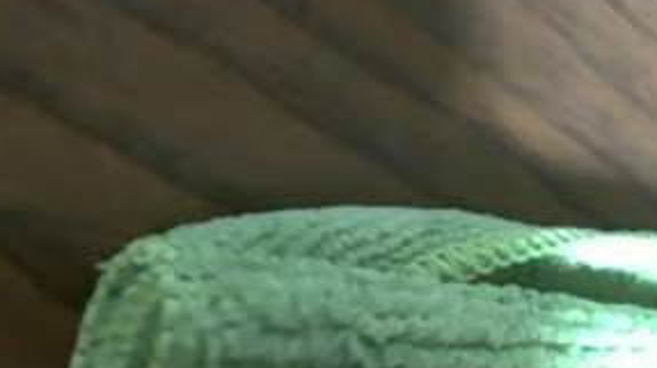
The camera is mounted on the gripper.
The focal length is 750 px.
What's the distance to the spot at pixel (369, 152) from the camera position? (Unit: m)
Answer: It's roughly 0.104 meters from the lens.
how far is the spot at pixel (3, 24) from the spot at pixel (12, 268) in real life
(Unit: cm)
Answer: They're about 2.5 centimeters apart.
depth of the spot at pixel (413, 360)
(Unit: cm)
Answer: Maybe 9.1 centimeters.
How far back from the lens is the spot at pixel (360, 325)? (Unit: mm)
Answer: Estimated at 86 millimeters.
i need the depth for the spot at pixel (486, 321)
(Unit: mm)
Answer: Approximately 96 millimeters.
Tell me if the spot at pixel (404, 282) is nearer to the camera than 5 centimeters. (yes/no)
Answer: no
